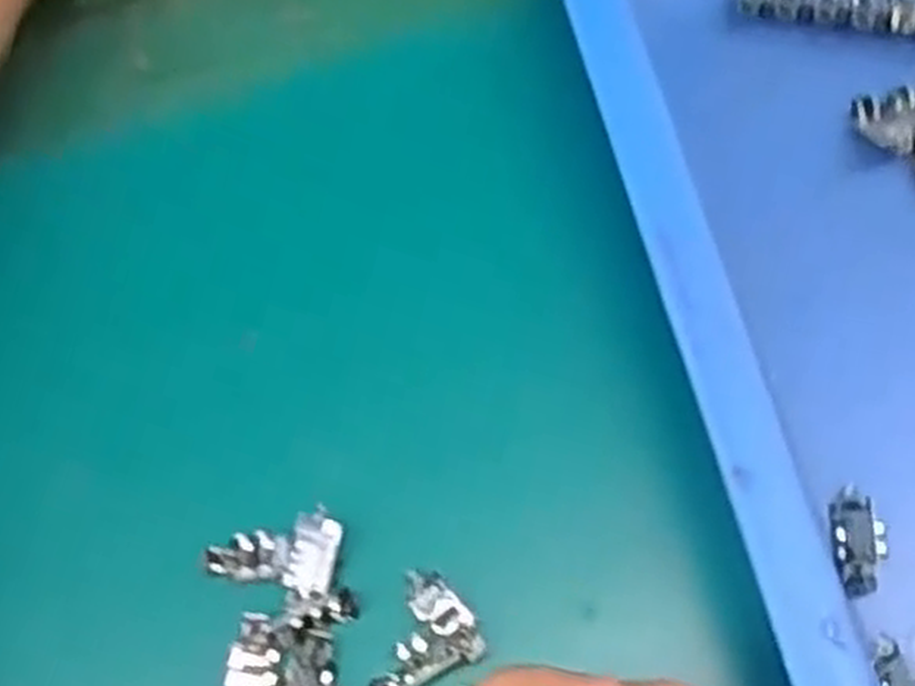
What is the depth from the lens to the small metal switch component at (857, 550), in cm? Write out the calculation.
Edges: (848, 487), (865, 597)
Actual size across the view ≈ 2.7 cm
Size in the image = √((865 - 848)² + (597 - 487)²) = 111 px
Focal length ≈ 1140 px
Depth = focal length × actual size / size in the image = 1140 × 2.7 / 111 = 27.7 cm
